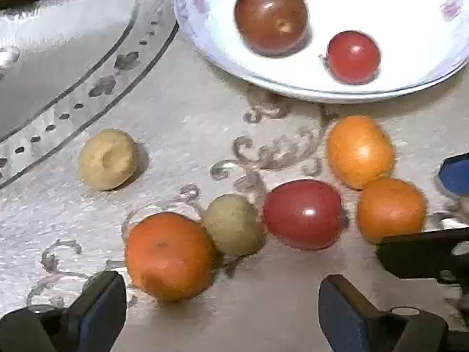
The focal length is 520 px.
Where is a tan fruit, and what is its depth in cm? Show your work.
Pixel: (233, 224)
Edge pixels: (217, 197), (252, 254)
Apparent size = sqrt((252 - 217)**2 + (254 - 197)**2) = 67 px
Actual size ~ 2.7 cm
Distance from the camera = focal length * actual size / apparent size = 520 * 2.7 / 67 = 21.0 cm
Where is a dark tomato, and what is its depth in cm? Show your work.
Pixel: (271, 17)
Edge pixels: (234, 19), (307, 19)
Apparent size = 307 - 234 = 73 px
Actual size ~ 3.9 cm
Distance from the camera = focal length * actual size / apparent size = 520 * 3.9 / 73 = 27.8 cm
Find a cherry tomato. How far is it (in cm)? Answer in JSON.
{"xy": [353, 57], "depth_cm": 25.7}
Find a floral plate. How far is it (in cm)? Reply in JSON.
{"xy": [461, 9], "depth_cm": 27.7}
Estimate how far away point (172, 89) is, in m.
0.282
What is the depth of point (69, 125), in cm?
26.7
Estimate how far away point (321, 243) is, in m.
0.206
